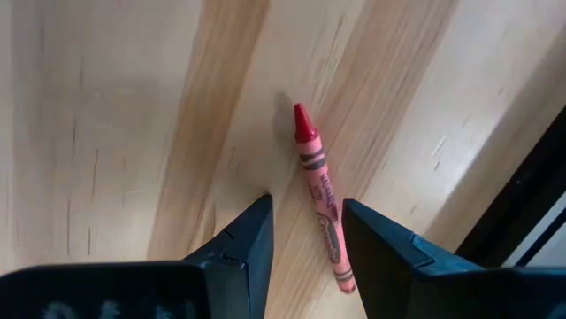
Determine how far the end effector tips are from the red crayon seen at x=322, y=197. 0.005 m away.
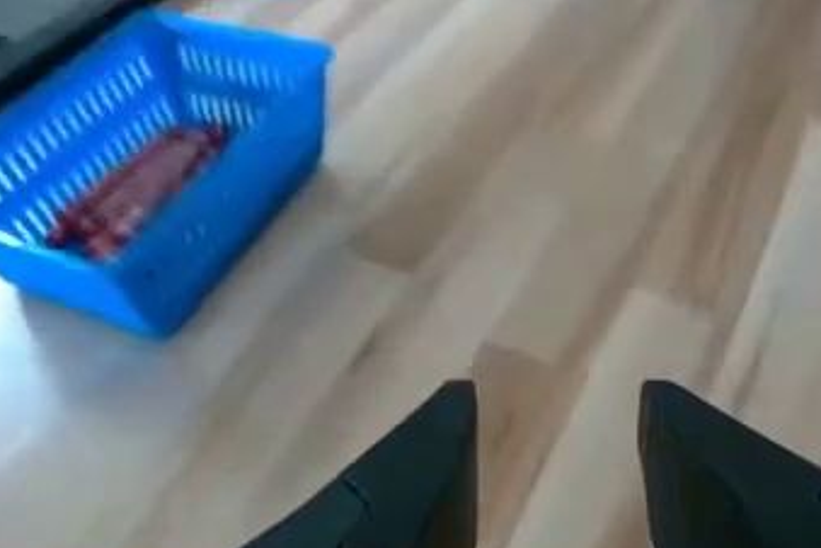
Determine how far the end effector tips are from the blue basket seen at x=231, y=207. 0.251 m away.
